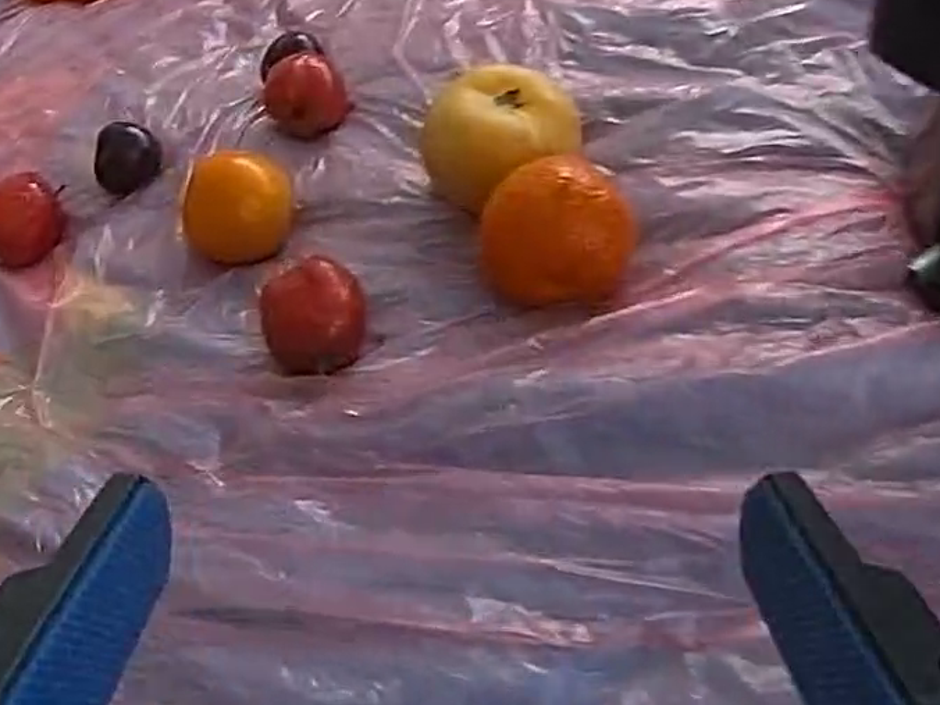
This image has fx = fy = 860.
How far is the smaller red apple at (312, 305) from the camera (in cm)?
24.3
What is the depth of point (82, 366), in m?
0.25
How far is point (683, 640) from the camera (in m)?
0.16
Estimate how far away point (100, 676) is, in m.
0.09
